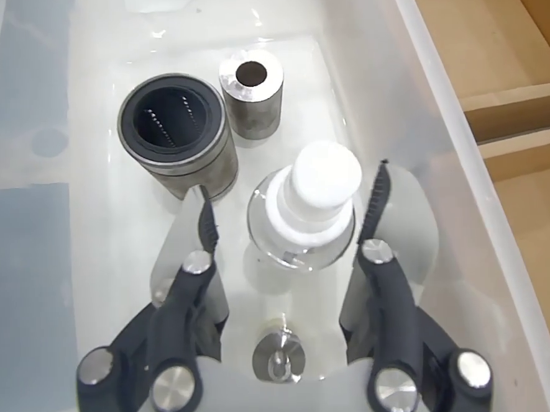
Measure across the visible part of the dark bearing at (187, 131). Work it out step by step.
Actual span ≈ 5.0 cm
Edge pixels: (150, 173), (220, 95)
Span in pixels = √((220 − 150)² + (173 − 95)²) = 105 px
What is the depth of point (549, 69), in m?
0.256
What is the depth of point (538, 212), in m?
0.214
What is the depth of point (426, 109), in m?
0.132
